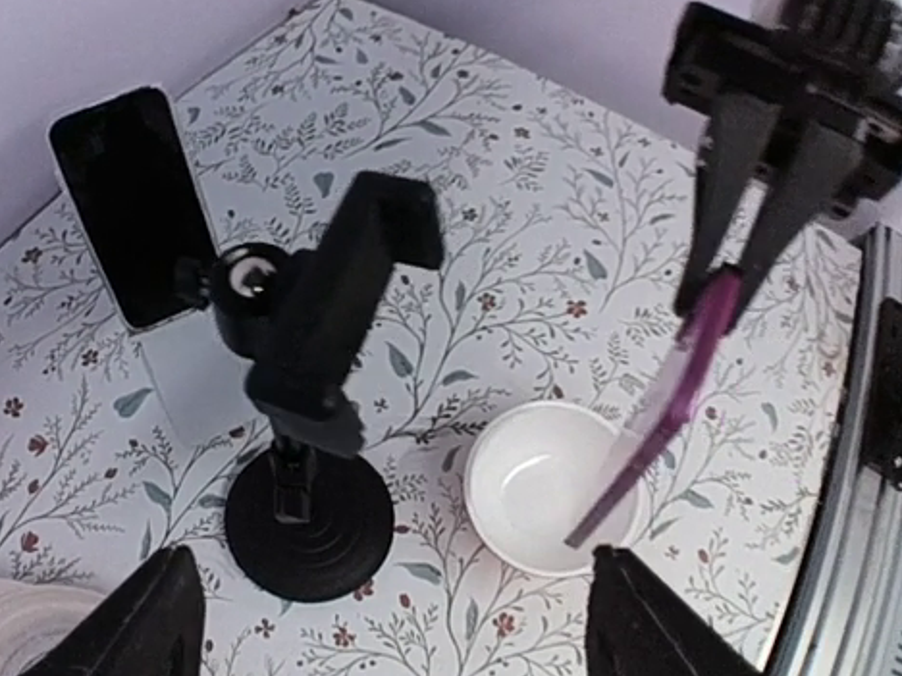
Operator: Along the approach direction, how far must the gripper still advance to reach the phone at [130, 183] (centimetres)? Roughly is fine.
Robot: Approximately 27cm.
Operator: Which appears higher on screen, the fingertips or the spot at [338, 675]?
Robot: The fingertips.
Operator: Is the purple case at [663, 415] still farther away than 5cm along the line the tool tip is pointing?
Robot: Yes.
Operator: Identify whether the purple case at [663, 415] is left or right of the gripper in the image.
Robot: Right.
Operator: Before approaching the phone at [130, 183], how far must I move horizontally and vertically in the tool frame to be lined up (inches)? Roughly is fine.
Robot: 6in to the left; 1in down.
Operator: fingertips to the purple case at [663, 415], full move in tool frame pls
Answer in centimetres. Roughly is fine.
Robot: 8cm to the right; 3cm down; 8cm forward.
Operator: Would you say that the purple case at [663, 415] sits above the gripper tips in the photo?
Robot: Yes.
